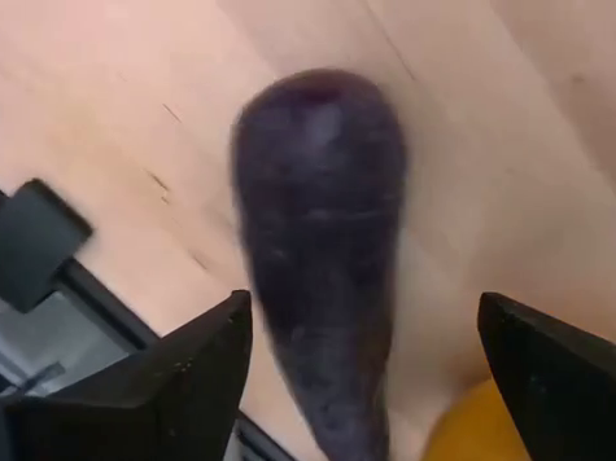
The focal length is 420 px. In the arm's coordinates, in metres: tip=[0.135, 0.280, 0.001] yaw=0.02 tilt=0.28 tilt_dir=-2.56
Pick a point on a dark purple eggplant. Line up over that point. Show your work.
Dark purple eggplant: at (324, 246)
Going straight down, the gripper lands at: (372, 308)
Gap right in the picture ≈ -0.010 m
Gap up in the picture ≈ 0.023 m
Picture right, in the arm's axes = (cos(yaw), sin(yaw)) = (cos(0.02), sin(0.02)) = (1.000, 0.020)
Picture up, in the arm's axes = (-sin(yaw), cos(yaw)) = (-0.020, 1.000)
Move = gap right × picture right + gap up × picture up = -0.010 × (1.000, 0.020) + 0.023 × (-0.020, 1.000) = (-0.010, 0.023) m
Goal = tip + move = (0.135, 0.280) + (-0.010, 0.023) = (0.125, 0.303) m
Length of the move = √((-0.010)² + 0.023²) = 0.025 m
Lined up before the move (within 0.02 m)? 0.025 ≥ 0.02, so no
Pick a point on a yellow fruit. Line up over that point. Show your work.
Yellow fruit: at (485, 427)
Going straight down, the gripper lands at: (372, 308)
Gap right in the picture ≈ 0.032 m
Gap up in the picture ≈ -0.023 m
Picture right, in the arm's axes = (cos(yaw), sin(yaw)) = (cos(0.02), sin(0.02)) = (1.000, 0.020)
Picture up, in the arm's axes = (-sin(yaw), cos(yaw)) = (-0.020, 1.000)
Move = gap right × picture right + gap up × picture up = 0.032 × (1.000, 0.020) + (-0.023) × (-0.020, 1.000) = (0.032, -0.022) m
Goal = tip + move = (0.135, 0.280) + (0.032, -0.022) = (0.167, 0.258) m
Length of the move = √(0.032² + (-0.022)²) = 0.039 m
Lined up before the move (within 0.02 m)? 0.039 ≥ 0.02, so no
